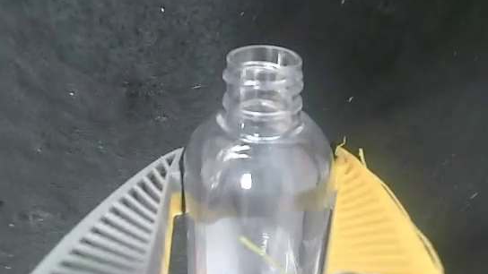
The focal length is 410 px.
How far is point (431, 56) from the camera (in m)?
0.150
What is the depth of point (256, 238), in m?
0.111
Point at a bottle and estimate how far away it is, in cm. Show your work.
Pixel: (260, 196)
Endpoints: (184, 185), (331, 185)
Size in pixels = 331 - 184 = 147 px
True size: about 4.2 cm
Depth = focal length * true size / size in pixels = 410 * 4.2 / 147 = 11.7 cm
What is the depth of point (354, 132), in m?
0.164
